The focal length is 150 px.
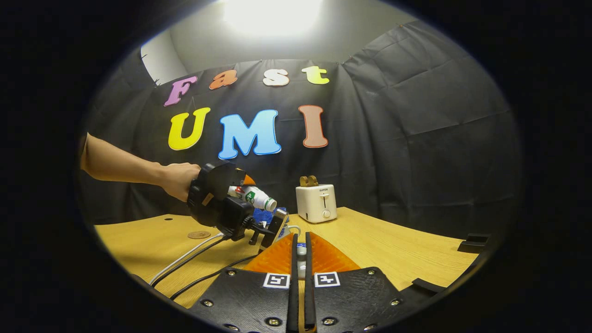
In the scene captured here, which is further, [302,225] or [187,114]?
[187,114]

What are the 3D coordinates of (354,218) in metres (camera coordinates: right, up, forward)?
(0.228, -0.218, 0.520)

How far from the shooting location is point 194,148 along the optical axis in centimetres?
71.0

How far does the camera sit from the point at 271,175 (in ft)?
2.564

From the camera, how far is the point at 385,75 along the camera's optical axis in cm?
57.7

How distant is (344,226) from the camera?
45.3 centimetres

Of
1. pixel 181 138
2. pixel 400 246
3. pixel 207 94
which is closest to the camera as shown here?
pixel 400 246

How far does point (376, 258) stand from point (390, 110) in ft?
2.484

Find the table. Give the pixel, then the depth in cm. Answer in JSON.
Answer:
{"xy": [397, 249], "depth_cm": 21.5}

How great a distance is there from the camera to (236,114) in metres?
0.797

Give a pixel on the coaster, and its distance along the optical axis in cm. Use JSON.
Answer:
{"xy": [199, 235], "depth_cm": 39.6}

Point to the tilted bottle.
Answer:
(255, 197)

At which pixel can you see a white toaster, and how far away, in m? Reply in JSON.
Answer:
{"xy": [315, 203], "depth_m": 0.542}

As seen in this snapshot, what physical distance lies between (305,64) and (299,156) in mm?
980

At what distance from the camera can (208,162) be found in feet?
2.360

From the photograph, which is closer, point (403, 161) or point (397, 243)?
point (397, 243)

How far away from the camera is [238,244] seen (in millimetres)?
366

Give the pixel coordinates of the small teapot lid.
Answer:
[301, 252]

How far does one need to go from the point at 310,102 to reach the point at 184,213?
115.0 cm

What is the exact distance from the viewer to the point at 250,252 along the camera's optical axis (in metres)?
0.313

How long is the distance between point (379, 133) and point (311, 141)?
0.397m

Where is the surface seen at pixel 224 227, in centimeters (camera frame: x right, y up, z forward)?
(-12.3, -11.1, 21.1)
